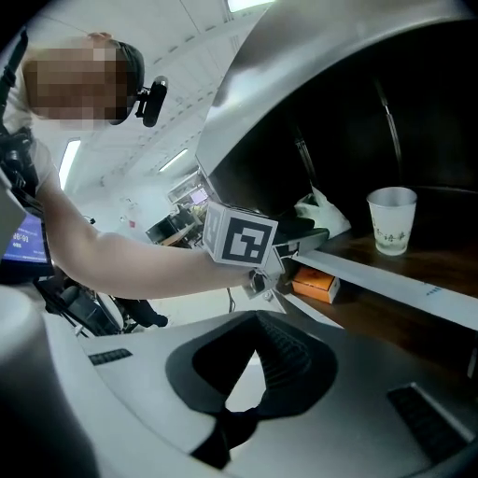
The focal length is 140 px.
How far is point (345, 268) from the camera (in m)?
0.197
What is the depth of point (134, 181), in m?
3.195
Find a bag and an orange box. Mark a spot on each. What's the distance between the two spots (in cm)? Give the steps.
Bag: pixel (326, 215), depth ≈ 25.3 cm
Orange box: pixel (316, 283), depth ≈ 42.3 cm
Offset in the image plane ≈ 19.8 cm
Depth offset = 42.3 - 25.3 = 17.0 cm
Distance = sqrt(offset in the image plane^2 + depth offset^2) = sqrt(19.8^2 + 17.0^2) = 26.1 cm
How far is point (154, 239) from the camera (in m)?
2.442
